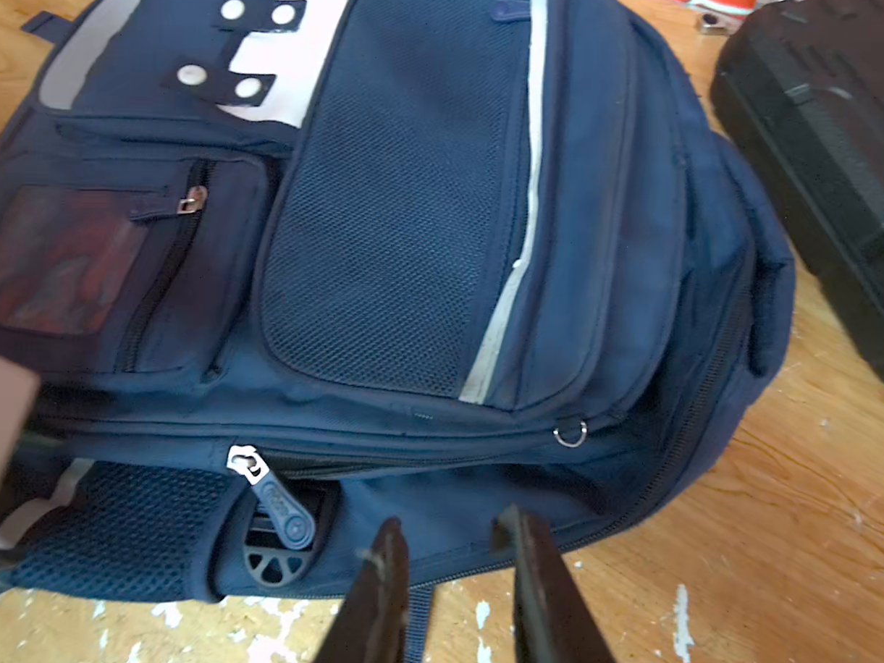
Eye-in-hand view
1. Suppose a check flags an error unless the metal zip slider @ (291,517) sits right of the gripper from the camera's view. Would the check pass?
No
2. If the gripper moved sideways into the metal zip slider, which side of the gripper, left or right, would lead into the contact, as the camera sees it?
Left
